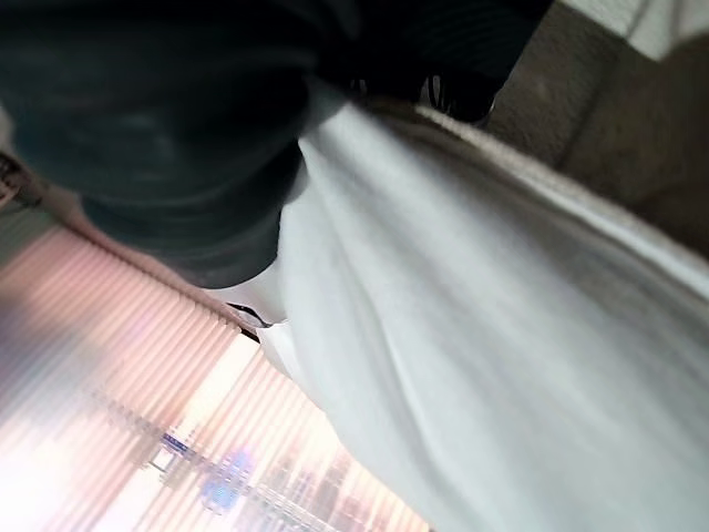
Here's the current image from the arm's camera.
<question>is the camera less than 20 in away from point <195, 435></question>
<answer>no</answer>
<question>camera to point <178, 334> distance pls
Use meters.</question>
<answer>1.616 m</answer>
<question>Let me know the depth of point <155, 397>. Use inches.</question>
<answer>59.4 in</answer>
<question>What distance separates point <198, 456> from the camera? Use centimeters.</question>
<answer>146.1 cm</answer>
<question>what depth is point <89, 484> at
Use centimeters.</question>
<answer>135.9 cm</answer>
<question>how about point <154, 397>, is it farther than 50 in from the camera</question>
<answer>yes</answer>
